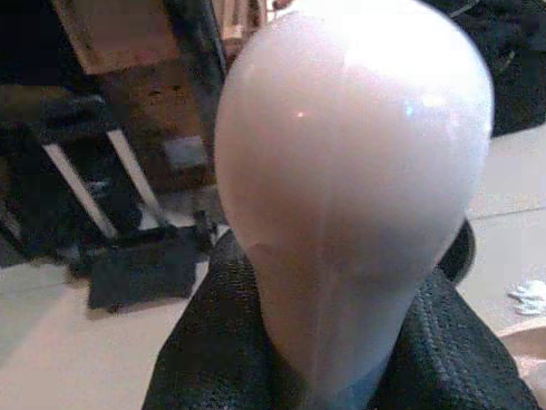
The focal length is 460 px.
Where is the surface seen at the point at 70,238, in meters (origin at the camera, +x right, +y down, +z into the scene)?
(-0.442, 0.074, 0.987)

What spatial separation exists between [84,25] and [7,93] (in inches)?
9.28

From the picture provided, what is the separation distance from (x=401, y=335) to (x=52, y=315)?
103.4 centimetres

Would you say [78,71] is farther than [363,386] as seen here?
Yes

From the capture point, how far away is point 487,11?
36.60 inches

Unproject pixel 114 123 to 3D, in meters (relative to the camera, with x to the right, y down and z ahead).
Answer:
(-0.268, -0.138, 0.764)

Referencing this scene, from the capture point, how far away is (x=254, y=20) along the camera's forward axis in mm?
845

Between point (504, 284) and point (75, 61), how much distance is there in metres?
0.896

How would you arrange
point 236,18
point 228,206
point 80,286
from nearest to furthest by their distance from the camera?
point 228,206 → point 236,18 → point 80,286

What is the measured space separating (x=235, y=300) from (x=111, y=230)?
0.938 metres

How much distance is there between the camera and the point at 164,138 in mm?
1014

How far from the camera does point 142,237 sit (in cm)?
96.3

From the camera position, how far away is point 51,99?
88.1cm

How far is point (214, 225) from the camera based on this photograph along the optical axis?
100.6 centimetres

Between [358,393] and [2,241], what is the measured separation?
1.131 meters

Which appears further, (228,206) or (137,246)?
(137,246)

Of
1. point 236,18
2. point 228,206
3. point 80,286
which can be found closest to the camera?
point 228,206

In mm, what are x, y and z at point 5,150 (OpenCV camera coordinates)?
(-566, -114, 954)

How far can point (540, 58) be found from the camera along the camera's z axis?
0.937m

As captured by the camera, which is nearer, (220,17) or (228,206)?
(228,206)

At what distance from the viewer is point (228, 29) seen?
79.0 centimetres

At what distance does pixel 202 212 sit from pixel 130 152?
0.725 feet

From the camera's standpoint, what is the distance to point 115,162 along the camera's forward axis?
95.1 cm
